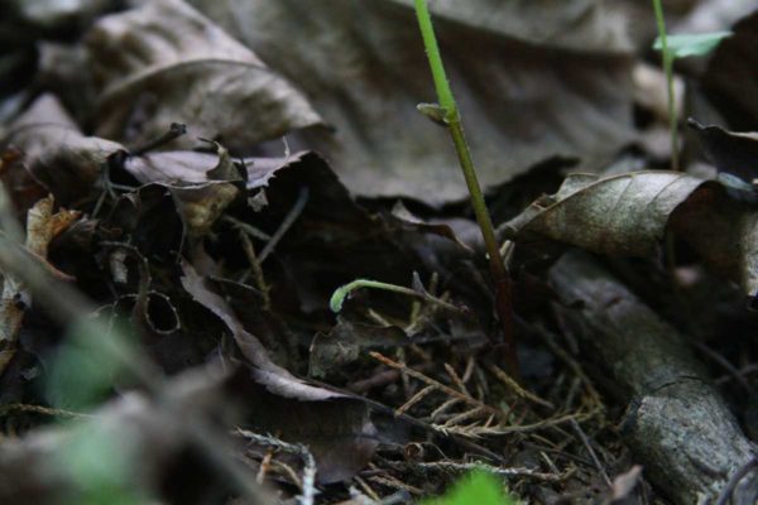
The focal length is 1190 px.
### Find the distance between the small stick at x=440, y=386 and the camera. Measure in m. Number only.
0.240

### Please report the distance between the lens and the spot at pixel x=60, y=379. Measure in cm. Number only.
23.3

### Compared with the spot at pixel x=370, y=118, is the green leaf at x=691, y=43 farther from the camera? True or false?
False.

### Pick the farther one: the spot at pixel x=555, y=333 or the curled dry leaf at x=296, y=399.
spot at pixel x=555, y=333

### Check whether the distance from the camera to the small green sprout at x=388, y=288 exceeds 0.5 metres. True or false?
False.

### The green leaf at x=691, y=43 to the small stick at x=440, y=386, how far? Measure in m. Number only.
0.096

